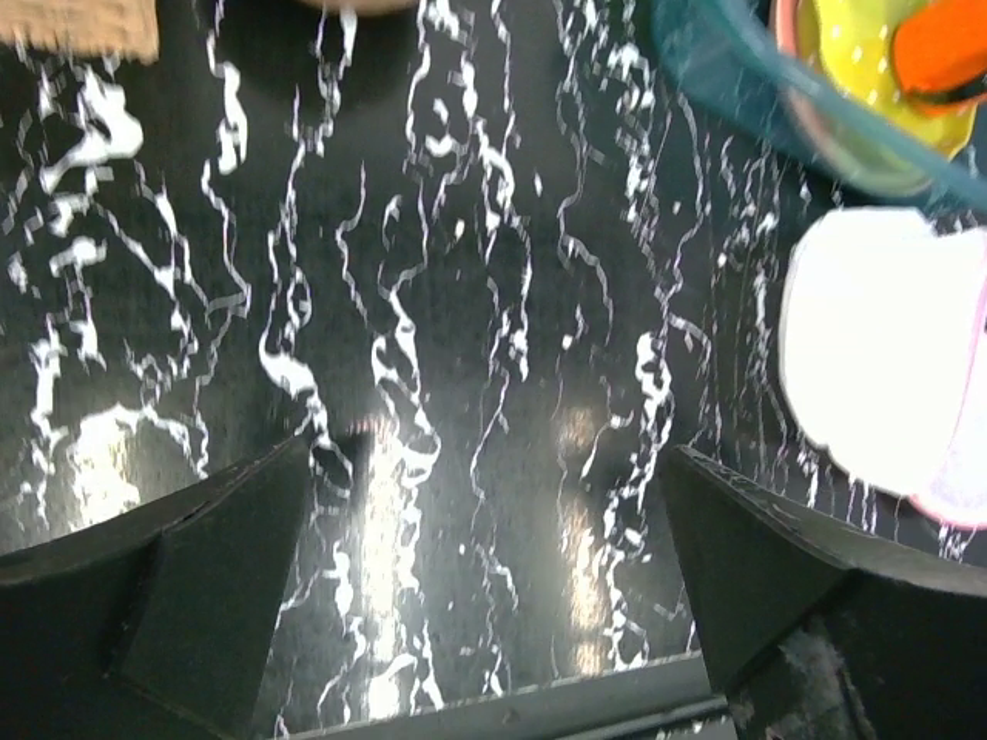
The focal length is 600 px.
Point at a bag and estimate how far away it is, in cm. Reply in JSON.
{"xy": [872, 355], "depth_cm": 36.9}
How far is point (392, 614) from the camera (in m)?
0.31
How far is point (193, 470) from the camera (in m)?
0.28
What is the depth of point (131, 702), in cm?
8.2
